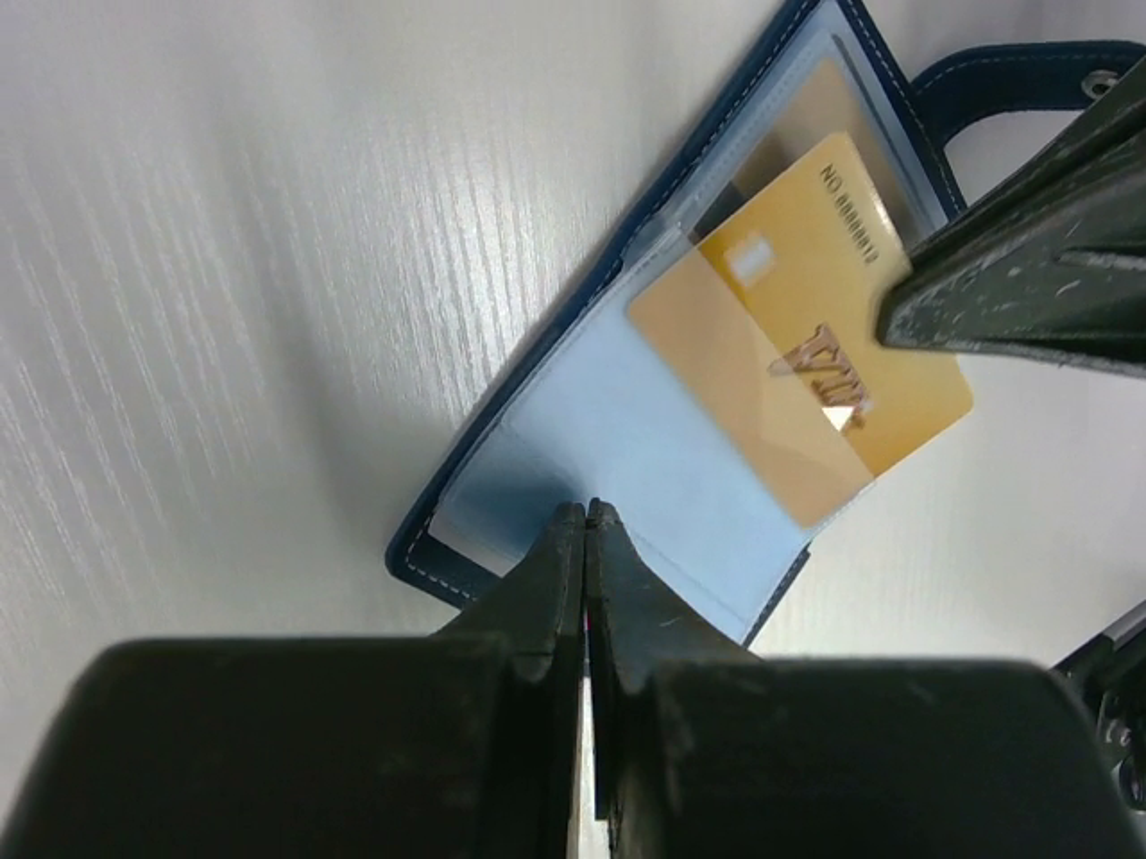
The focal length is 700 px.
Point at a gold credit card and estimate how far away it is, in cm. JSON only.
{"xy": [821, 407], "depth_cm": 16.3}
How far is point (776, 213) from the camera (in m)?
0.14
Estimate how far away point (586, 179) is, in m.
0.14
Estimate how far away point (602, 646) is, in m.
0.08
